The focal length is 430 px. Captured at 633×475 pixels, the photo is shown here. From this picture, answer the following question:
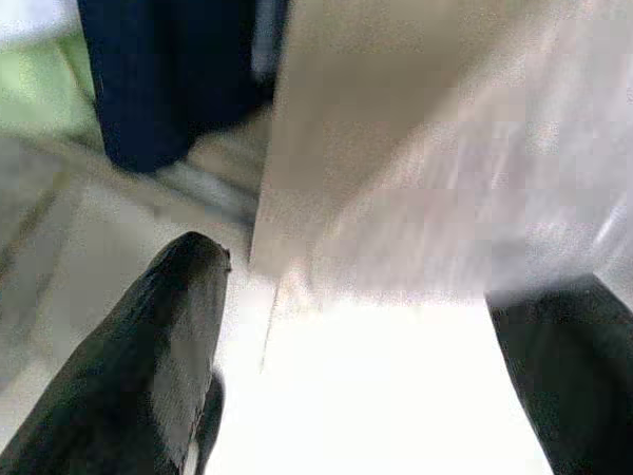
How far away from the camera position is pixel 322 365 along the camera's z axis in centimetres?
60.7

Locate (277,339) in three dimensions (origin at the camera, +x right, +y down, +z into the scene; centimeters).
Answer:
(-5.4, 14.4, 60.7)

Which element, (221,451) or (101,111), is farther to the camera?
(221,451)

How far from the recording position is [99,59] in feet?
1.030

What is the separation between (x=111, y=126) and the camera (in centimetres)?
38.3

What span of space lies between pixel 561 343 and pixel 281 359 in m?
0.562

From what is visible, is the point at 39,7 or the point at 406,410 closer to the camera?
the point at 39,7

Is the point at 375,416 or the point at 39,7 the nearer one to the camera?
the point at 39,7

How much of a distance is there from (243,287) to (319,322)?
0.394ft

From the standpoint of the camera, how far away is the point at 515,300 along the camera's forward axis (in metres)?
0.080

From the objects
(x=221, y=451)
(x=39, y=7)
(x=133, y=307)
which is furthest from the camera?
(x=221, y=451)

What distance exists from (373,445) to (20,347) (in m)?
0.489

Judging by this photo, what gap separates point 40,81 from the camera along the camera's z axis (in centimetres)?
34.8

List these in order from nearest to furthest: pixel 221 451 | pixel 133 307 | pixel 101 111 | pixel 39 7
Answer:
1. pixel 133 307
2. pixel 39 7
3. pixel 101 111
4. pixel 221 451

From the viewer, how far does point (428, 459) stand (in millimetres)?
594

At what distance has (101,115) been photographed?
0.374m

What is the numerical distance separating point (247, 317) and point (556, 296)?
56.2cm

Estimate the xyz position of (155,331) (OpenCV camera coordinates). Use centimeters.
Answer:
(-2.4, 1.4, 6.3)

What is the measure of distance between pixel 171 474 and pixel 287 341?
55.1 centimetres

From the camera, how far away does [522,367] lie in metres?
0.082

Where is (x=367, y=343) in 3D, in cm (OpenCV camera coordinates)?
(7.4, 15.3, 61.9)

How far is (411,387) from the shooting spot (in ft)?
2.004

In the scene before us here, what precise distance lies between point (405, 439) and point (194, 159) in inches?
18.55
